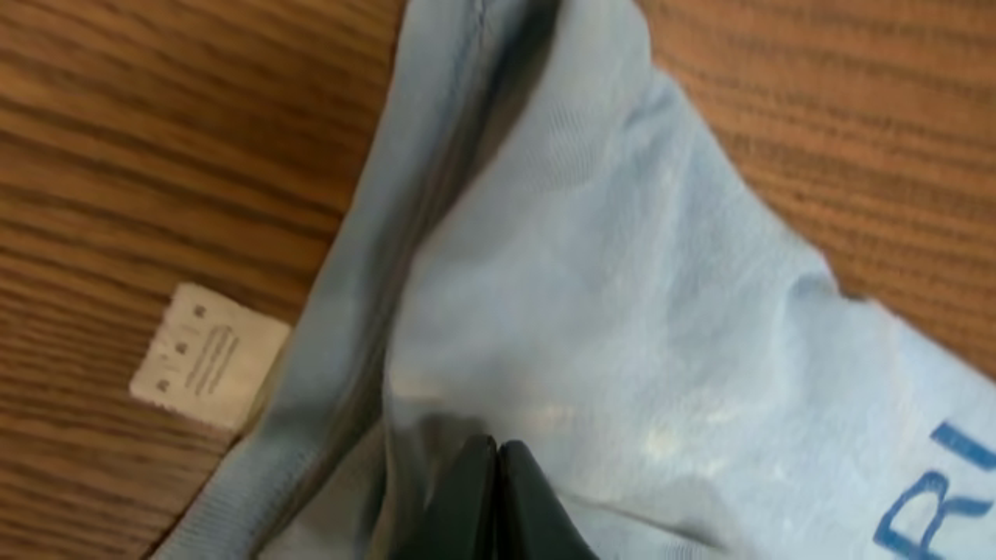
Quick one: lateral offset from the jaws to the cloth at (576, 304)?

1.7 cm right

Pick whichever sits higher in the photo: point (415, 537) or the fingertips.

The fingertips

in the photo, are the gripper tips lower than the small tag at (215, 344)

Yes

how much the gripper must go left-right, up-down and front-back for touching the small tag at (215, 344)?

5.9 cm left, 1.4 cm up and 1.8 cm forward

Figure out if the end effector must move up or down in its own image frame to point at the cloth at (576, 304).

Up

